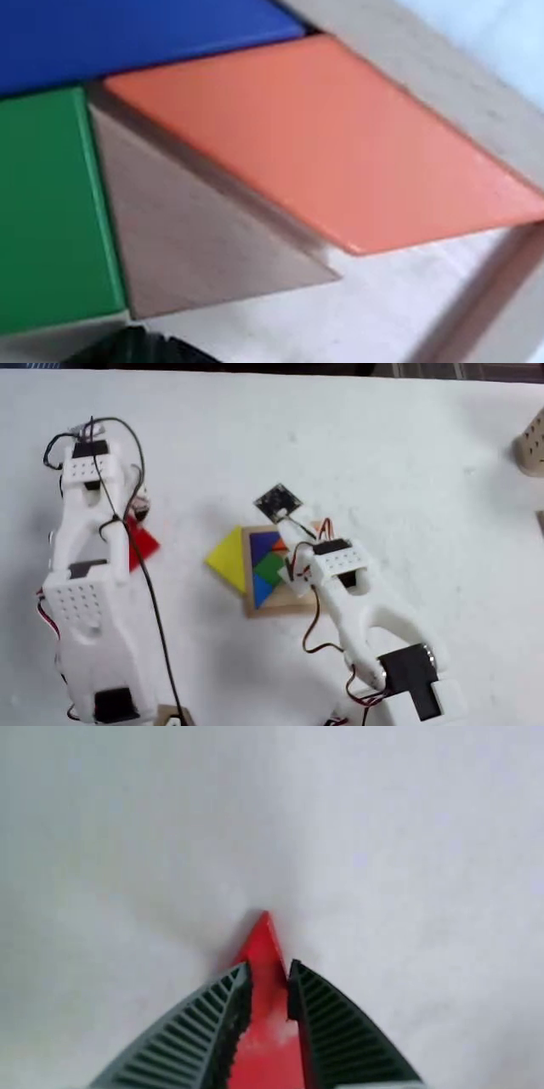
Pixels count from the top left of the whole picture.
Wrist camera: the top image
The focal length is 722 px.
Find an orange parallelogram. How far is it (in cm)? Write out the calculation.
Pixel: (324, 142)
Endpoints: (287, 214), (381, 75)
Size in the image = sqrt((381 - 287)^2 + (214 - 75)^2) = 168 px
Actual size ≈ 2.6 cm
Distance = focal length * actual size / size in the image = 722 * 2.6 / 168 = 11.2 cm
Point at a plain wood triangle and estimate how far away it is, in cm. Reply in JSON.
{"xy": [189, 240], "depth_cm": 11.3}
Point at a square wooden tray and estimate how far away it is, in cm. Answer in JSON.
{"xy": [485, 298], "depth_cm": 12.6}
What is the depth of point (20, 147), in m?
0.11
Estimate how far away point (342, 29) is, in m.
0.11
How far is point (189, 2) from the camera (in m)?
0.11
